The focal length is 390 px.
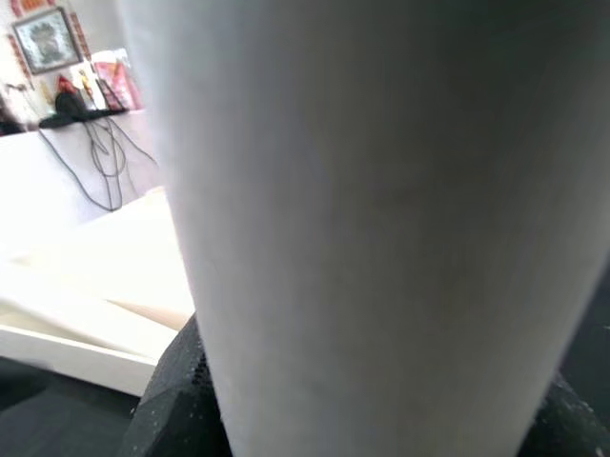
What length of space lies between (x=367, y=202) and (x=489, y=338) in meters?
0.025

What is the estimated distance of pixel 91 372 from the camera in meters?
0.240

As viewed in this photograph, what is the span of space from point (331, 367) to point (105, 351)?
22.1 centimetres

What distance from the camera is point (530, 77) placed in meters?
0.038

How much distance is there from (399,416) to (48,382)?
277mm

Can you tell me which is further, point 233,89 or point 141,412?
point 141,412

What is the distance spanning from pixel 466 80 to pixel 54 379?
0.303 metres

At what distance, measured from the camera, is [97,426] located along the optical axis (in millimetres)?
218

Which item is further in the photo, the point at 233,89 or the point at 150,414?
the point at 150,414

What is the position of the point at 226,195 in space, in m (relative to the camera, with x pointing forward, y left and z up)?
(0.047, 0.009, 0.004)

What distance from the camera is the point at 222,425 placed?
0.063m

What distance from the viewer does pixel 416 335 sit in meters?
0.049

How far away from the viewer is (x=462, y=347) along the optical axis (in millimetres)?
50

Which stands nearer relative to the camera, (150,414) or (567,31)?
(567,31)

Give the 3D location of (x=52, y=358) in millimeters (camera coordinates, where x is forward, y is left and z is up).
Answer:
(254, 165, -86)

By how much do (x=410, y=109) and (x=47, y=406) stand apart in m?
0.285

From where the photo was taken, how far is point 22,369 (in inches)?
10.43

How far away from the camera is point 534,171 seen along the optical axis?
0.136 feet

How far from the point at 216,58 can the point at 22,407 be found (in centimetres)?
28.6

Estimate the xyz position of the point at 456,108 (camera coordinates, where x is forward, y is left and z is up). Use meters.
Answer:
(0.038, -0.015, 0.012)

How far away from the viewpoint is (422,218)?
0.043 meters
